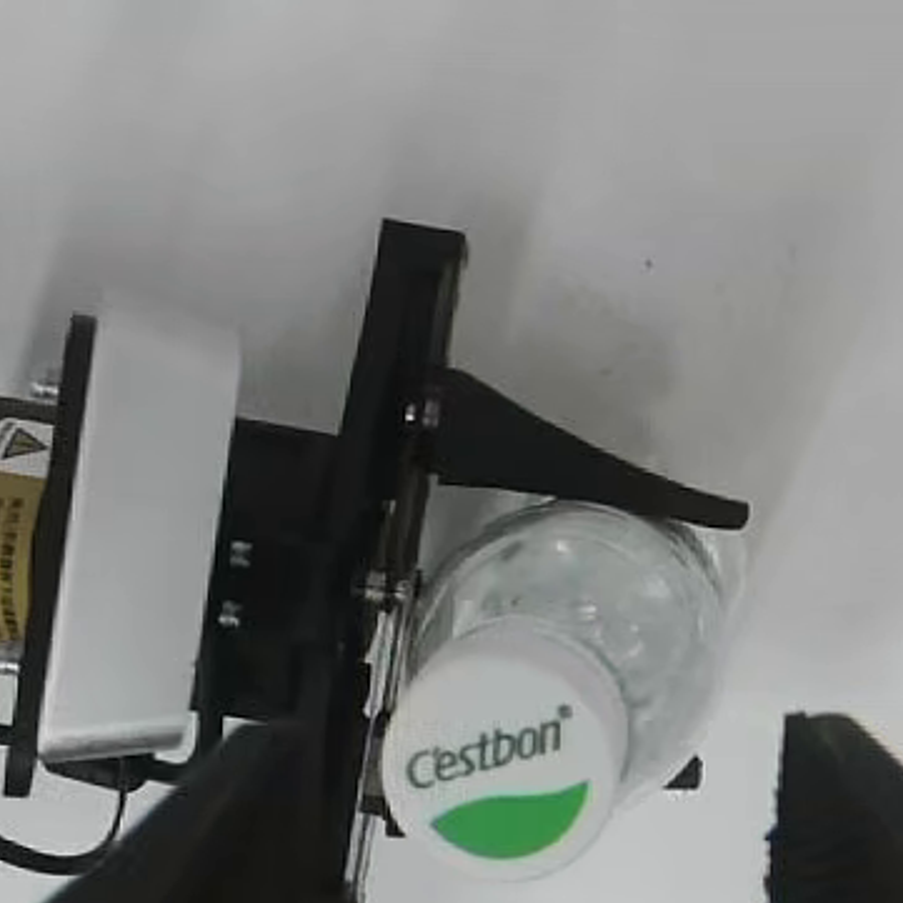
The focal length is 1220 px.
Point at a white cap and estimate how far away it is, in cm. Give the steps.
Location: (506, 736)
Edge pixels: (457, 865), (558, 638)
Apparent span = √((558 - 457)² + (865 - 638)²) = 248 px
Actual span ≈ 3.3 cm
Depth = focal length · actual span / apparent span = 1220 · 3.3 / 248 = 16.2 cm
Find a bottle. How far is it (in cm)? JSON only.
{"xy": [566, 644], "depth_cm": 16.4}
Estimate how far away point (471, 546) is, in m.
0.235
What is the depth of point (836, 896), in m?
0.100
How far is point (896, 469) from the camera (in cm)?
31.8
